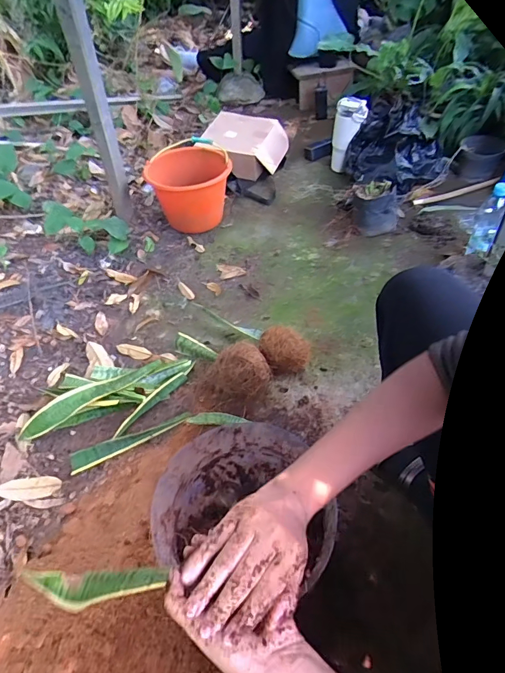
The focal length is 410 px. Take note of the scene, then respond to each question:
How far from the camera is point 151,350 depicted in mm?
1058

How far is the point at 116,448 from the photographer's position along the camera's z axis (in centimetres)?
87.5

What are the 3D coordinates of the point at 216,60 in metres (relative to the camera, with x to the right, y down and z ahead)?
(-0.158, -1.229, 1.823)

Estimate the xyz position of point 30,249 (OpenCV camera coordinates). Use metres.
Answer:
(-0.659, -0.258, 1.235)

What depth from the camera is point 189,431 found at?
34.89 inches

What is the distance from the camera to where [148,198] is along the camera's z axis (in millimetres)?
1478

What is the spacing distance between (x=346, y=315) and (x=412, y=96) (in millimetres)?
948

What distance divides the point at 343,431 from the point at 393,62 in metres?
1.383

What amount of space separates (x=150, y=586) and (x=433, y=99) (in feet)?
5.218

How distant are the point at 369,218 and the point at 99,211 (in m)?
0.875

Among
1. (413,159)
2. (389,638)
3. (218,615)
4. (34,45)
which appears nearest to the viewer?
(218,615)

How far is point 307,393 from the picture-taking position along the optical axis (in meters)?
0.919

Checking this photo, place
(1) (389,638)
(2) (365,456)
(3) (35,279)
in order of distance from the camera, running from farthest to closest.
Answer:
(3) (35,279)
(1) (389,638)
(2) (365,456)

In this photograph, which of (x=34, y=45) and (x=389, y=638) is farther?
(x=34, y=45)

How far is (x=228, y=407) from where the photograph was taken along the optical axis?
92.6 centimetres

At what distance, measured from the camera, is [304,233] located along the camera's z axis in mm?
1286

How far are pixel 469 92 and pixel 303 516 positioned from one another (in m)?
1.469

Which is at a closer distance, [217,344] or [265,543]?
[265,543]

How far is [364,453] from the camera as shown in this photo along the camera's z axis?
43.2 cm

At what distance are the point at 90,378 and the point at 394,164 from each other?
3.569 feet

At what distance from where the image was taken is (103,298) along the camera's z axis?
1.174 m

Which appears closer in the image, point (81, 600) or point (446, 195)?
point (81, 600)

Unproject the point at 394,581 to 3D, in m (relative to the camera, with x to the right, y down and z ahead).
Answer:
(0.235, 0.405, 0.686)
